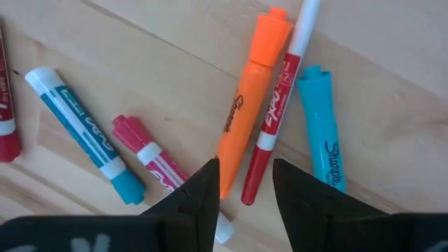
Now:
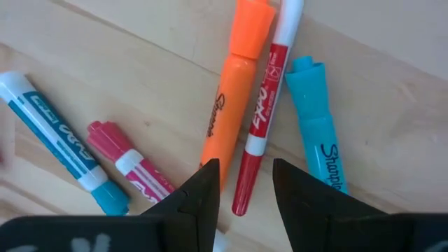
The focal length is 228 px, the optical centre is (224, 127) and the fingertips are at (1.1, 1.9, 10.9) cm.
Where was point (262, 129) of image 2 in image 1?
[273, 127]
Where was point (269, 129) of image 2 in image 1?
[279, 127]
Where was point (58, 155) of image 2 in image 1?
[83, 145]
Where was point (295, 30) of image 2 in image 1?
[307, 43]
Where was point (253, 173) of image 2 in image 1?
[262, 167]
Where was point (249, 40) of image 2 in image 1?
[267, 50]
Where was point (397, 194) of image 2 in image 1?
[388, 189]
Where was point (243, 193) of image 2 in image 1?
[252, 185]
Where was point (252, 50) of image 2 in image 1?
[269, 58]
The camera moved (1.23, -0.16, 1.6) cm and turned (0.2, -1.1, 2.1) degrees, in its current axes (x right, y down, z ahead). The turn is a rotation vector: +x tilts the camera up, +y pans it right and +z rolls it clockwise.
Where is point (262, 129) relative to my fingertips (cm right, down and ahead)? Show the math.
In image 1: (273, 127)
Lens distortion: small
Corrected for the turn = (273, 127) rotated by (-0.2, 1.1, -2.1) degrees = (278, 126)
Shift in x = 278 - 262 = 16 px
Pixels from centre = 278 - 224 = 54 px
Depth = (focal length * move right - pixels from centre * move ahead) / shift = (228 * 1.23 - 54 * 1.6) / 16 = (280.44 - 86.4) / 16 = 194.04 / 16 = 12.1 cm
Right of the camera = (x - centre x) * depth / focal length = (262 - 224) * 12.1 / 228 = 2.0 cm
Down from the camera = (y - centre y) * depth / focal length = (129 - 127) * 12.1 / 228 = 0.1 cm
Offset = (right, down, depth) - fingertips = (2.0, 0.1, 12.1) - (1.1, 1.9, 10.9) = (0.9, -1.8, 1.2) cm
If I closed now, would that point be between the fingertips? no
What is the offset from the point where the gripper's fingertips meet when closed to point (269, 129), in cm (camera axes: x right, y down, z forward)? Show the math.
In image 1: (279, 127)
Lens distortion: small
Corrected for the turn = (279, 127) rotated by (-0.2, 1.1, -2.1) degrees = (284, 126)
Shift in x = 284 - 269 = 15 px
Pixels from centre = 284 - 224 = 60 px
Depth = (focal length * move right - pixels from centre * move ahead) / shift = (228 * 1.23 - 60 * 1.6) / 15 = (280.44 - 96) / 15 = 184.44 / 15 = 12.3 cm
Right of the camera = (x - centre x) * depth / focal length = (269 - 224) * 12.3 / 228 = 2.4 cm
Down from the camera = (y - centre y) * depth / focal length = (129 - 127) * 12.3 / 228 = 0.1 cm
Offset = (right, down, depth) - fingertips = (2.4, 0.1, 12.3) - (1.1, 1.9, 10.9) = (1.3, -1.8, 1.4) cm
If I closed now, would that point be between the fingertips? no
